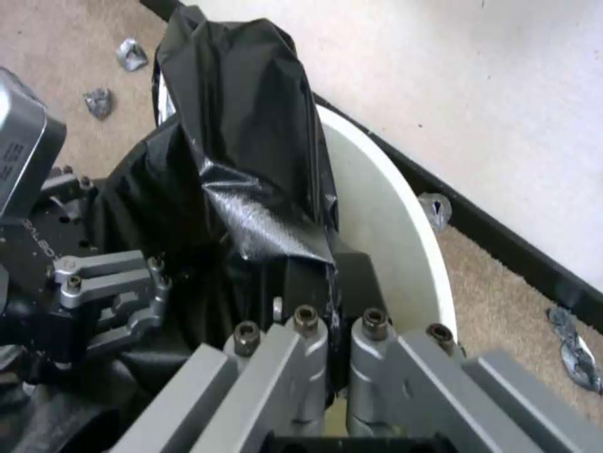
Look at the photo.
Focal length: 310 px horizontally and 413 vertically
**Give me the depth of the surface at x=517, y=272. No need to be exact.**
52 centimeters

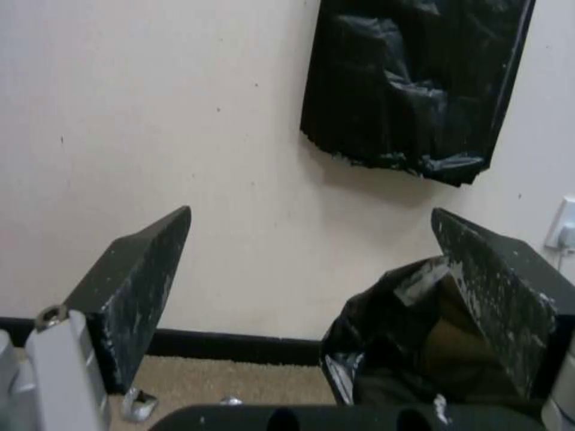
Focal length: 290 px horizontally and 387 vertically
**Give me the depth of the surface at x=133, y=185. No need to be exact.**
54 centimeters

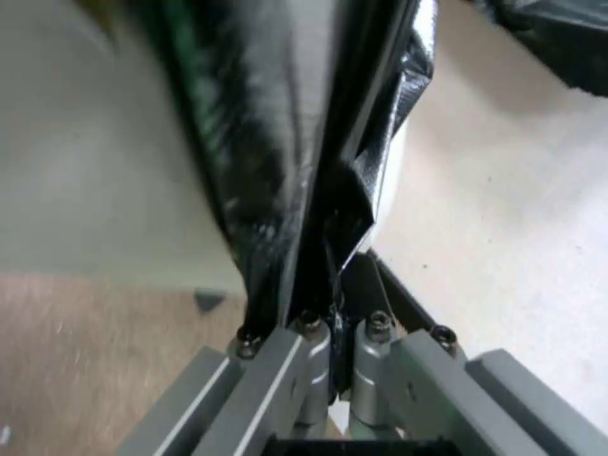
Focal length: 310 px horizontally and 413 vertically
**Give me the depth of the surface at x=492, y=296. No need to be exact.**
45 centimeters

